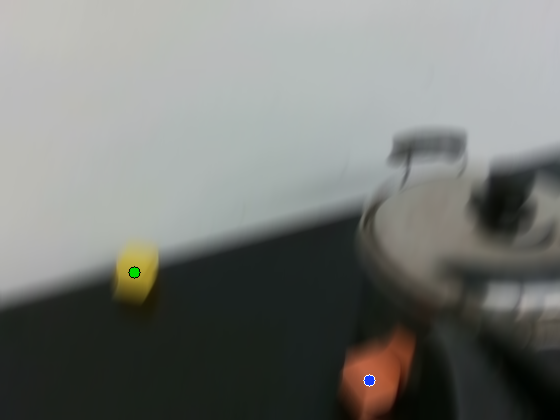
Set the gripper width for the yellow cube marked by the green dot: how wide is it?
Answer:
0.050 meters
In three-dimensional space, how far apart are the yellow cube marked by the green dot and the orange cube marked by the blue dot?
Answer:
0.274 meters
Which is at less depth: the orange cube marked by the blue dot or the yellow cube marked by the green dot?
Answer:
The orange cube
